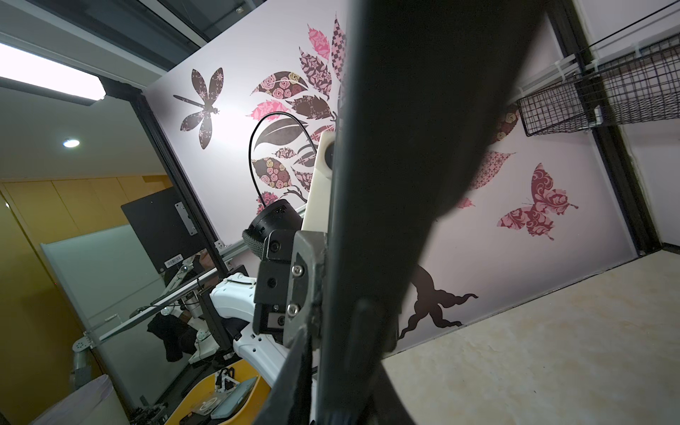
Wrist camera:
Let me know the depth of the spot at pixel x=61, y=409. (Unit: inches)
37.9
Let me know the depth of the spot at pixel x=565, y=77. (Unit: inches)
21.6
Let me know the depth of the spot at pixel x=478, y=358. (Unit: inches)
20.3
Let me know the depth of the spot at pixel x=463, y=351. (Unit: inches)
21.4
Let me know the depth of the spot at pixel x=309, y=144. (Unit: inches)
26.0
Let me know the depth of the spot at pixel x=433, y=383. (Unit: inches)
20.1
